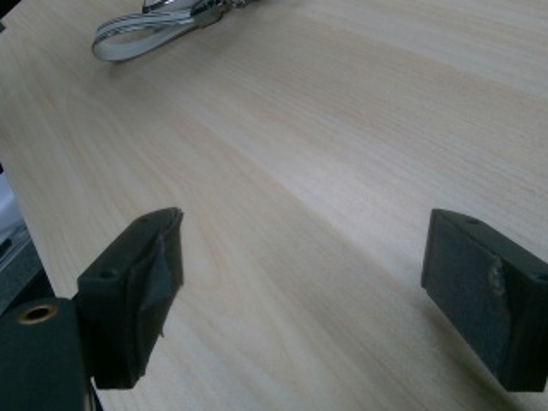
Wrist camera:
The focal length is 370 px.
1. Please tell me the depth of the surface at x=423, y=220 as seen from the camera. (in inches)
Approx. 5.2 inches.
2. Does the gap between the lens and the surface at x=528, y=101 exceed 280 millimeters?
No.
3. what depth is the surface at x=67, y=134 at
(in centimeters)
Approx. 24.3 centimeters.
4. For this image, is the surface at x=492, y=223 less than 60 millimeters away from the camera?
No.
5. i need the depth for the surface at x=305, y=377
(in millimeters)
Approx. 125 millimeters.
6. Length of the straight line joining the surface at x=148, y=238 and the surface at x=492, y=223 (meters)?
Approx. 0.108 meters.
